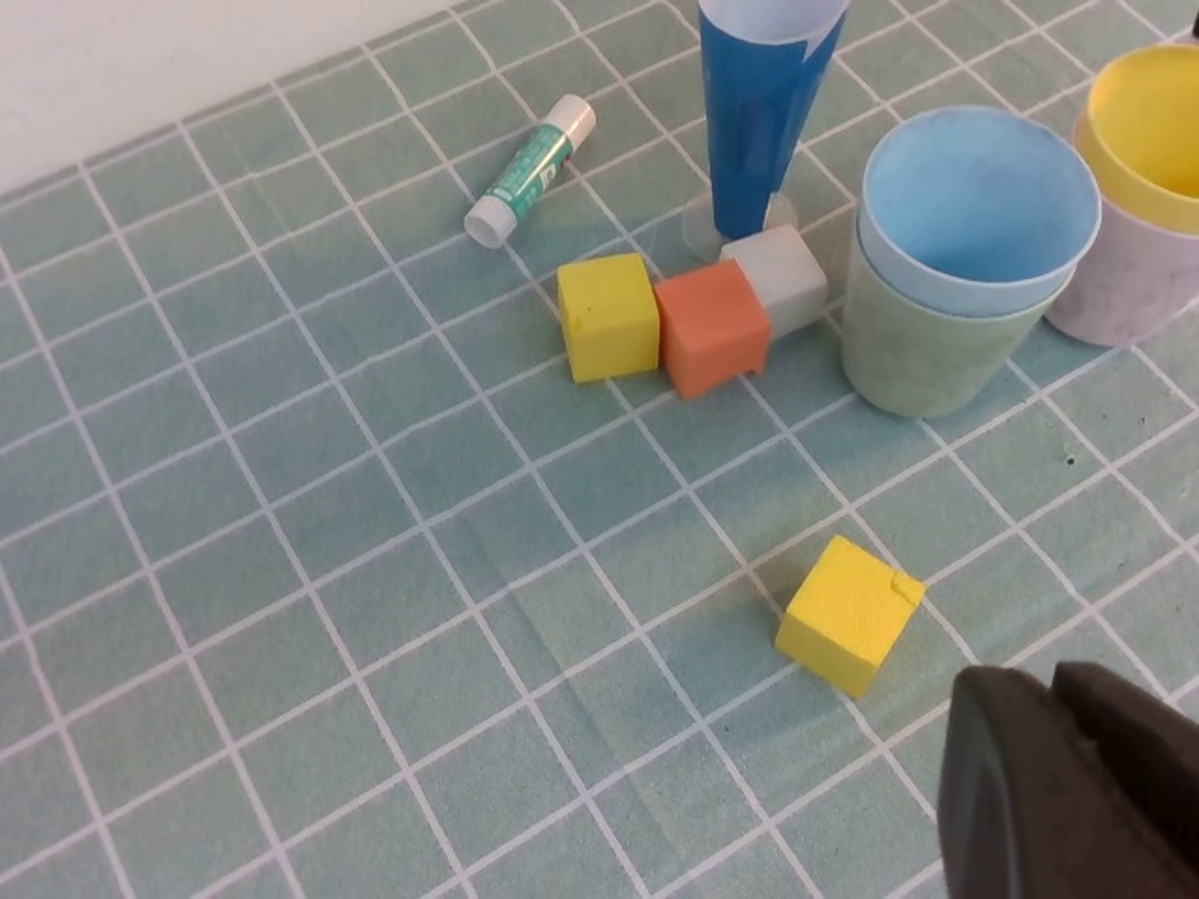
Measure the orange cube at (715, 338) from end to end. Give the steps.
True size ≈ 4.5 cm
Endpoints: (694, 273), (729, 379)
Size in the image = √((729 − 694)² + (379 − 273)²) = 112 px
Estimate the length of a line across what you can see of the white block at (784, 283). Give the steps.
True size ≈ 4.3 cm
Endpoints: (754, 236), (809, 323)
Size in the image = √((809 − 754)² + (323 − 236)²) = 103 px
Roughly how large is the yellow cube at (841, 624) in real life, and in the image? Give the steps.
True size ≈ 4.5 cm
Endpoints: (814, 670), (880, 562)
Size in the image = √((880 − 814)² + (670 − 562)²) = 127 px
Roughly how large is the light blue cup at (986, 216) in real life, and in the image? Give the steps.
True size ≈ 7.6 cm
Endpoints: (864, 176), (1088, 250)
Size in the image = √((1088 − 864)² + (250 − 176)²) = 236 px
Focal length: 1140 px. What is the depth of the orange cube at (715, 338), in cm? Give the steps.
Depth = focal length × true size ÷ size in the image = 1140 × 4.5 ÷ 112 = 45.8 cm
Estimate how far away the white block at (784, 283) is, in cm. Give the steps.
Depth = focal length × true size ÷ size in the image = 1140 × 4.3 ÷ 103 = 47.6 cm
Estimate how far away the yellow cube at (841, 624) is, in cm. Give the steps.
Depth = focal length × true size ÷ size in the image = 1140 × 4.5 ÷ 127 = 40.4 cm
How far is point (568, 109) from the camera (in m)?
0.515
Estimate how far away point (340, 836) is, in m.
0.382
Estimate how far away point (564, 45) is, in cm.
56.2
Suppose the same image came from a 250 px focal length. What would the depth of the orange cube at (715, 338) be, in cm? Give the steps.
Depth = focal length × true size ÷ size in the image = 250 × 4.5 ÷ 112 = 10.0 cm
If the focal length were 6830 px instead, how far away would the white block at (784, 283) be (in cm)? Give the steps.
Depth = focal length × true size ÷ size in the image = 6830 × 4.3 ÷ 103 = 285.1 cm
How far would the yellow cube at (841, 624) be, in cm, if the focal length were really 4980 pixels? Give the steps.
Depth = focal length × true size ÷ size in the image = 4980 × 4.5 ÷ 127 = 176.5 cm
